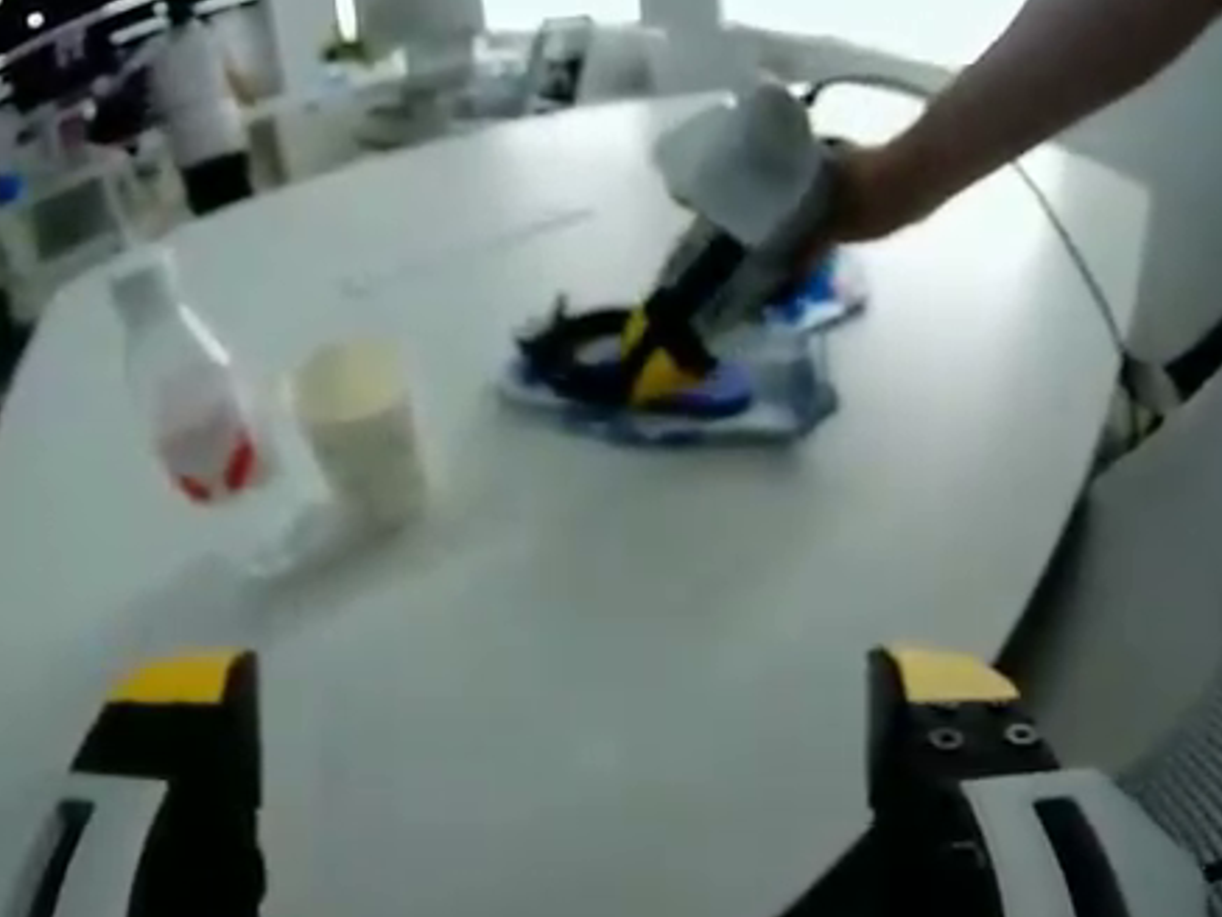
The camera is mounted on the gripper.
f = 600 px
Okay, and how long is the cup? around 10.2 cm
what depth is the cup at Around 29.8 cm.
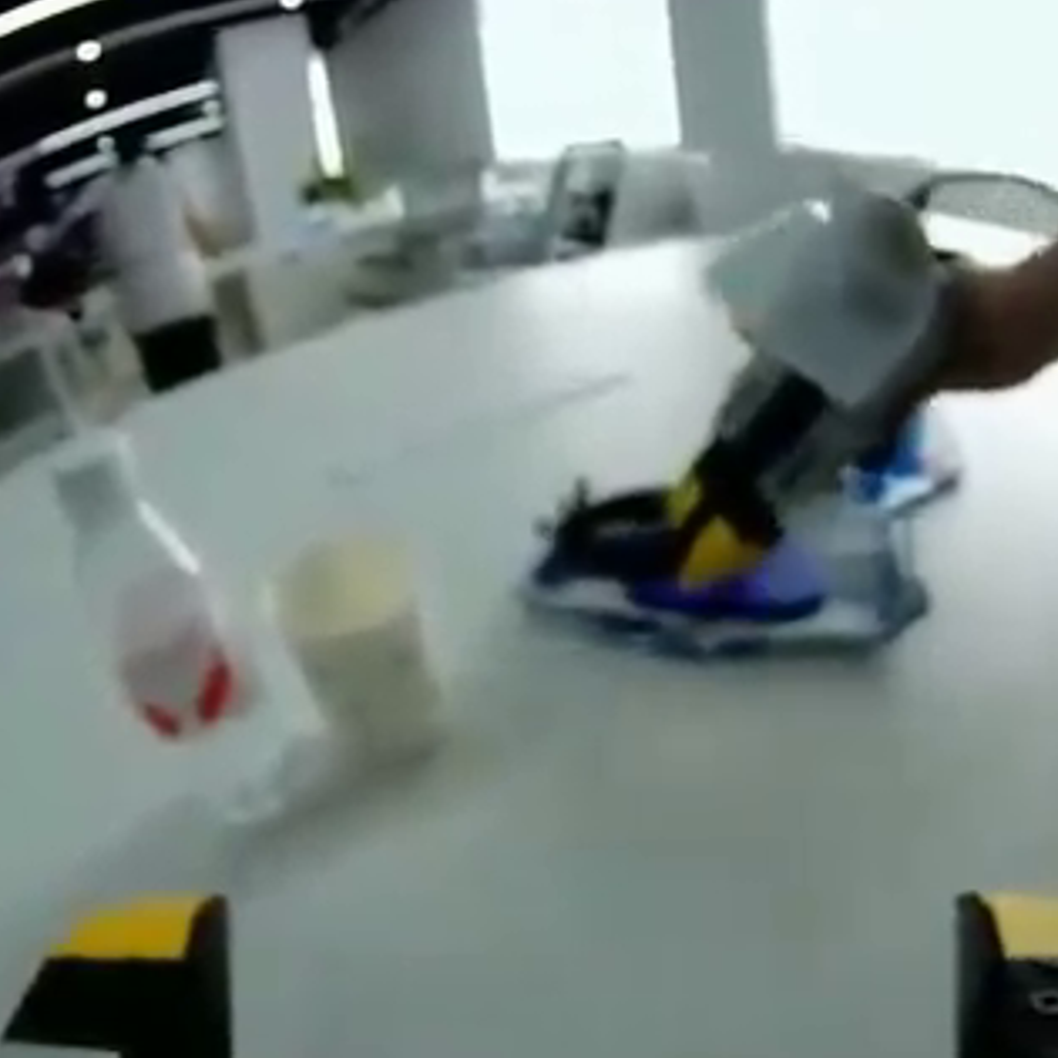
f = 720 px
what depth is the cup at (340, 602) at Around 30.1 cm.
